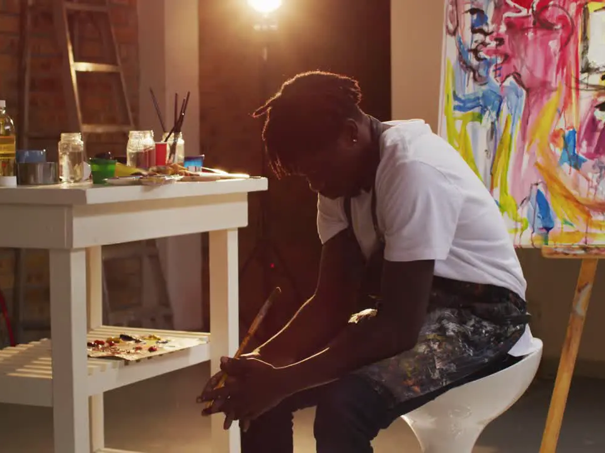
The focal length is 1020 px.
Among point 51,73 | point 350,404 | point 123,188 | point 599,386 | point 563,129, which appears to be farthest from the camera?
point 51,73

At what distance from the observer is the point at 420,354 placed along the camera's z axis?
6.09 ft

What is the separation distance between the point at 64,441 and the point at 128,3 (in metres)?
3.06

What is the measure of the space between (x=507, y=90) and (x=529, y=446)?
106 centimetres

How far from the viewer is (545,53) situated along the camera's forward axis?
9.18 ft

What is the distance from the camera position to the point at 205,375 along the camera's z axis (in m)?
4.11

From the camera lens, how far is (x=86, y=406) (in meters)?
2.12

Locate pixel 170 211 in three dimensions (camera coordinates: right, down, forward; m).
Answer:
(-0.31, -0.03, 2.36)

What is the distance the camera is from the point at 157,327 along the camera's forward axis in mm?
4548

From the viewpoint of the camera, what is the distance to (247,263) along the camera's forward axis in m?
4.47

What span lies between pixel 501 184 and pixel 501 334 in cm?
92

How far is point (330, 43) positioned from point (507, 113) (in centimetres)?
171

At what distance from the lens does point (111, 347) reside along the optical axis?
240 cm

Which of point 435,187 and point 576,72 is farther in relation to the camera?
point 576,72

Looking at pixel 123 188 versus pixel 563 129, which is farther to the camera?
pixel 563 129

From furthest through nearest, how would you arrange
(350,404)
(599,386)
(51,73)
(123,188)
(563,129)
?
(51,73)
(599,386)
(563,129)
(123,188)
(350,404)

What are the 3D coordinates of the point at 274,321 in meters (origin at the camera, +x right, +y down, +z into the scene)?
(-0.12, 0.42, 4.46)

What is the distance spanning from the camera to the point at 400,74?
384cm

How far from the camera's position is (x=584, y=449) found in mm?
2992

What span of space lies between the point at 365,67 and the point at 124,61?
1177 mm

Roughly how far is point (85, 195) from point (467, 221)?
0.74 metres

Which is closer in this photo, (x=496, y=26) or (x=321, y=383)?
(x=321, y=383)

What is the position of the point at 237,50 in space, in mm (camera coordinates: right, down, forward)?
(-300, -811, 4704)
